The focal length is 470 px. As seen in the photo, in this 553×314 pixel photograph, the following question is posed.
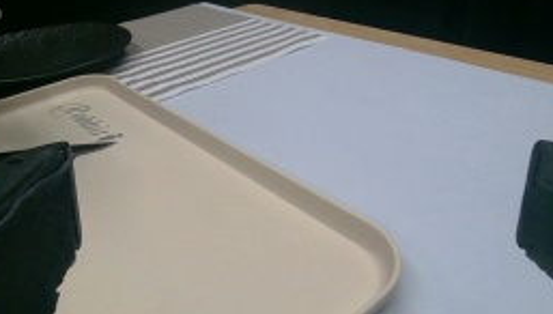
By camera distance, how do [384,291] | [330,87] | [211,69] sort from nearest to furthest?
[384,291]
[330,87]
[211,69]

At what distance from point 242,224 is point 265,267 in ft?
0.118

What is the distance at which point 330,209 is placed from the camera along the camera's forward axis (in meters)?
0.260

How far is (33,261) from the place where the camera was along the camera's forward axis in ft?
0.243

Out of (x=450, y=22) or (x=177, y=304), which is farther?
(x=450, y=22)

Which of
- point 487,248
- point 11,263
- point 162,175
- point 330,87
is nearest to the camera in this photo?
point 11,263

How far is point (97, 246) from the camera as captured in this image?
257mm

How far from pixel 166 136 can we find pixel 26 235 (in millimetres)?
292

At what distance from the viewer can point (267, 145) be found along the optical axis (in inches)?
13.76

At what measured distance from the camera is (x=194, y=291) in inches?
8.95

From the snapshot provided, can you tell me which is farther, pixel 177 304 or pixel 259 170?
pixel 259 170

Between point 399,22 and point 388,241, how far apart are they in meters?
1.338

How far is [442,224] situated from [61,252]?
22.6cm

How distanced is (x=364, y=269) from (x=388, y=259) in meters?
0.013

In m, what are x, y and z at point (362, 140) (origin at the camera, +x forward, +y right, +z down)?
(0.350, 0.063, -0.012)

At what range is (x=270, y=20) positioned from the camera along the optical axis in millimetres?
638

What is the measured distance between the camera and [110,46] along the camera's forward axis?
53.7 centimetres

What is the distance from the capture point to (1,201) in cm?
6.7

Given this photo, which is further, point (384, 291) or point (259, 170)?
point (259, 170)

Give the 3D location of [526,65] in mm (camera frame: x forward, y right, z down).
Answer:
(472, 249, -92)

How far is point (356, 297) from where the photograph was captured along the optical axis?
0.724 feet

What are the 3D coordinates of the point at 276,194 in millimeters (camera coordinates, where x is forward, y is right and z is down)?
(288, 0, 23)

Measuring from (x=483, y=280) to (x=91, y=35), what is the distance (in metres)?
0.529
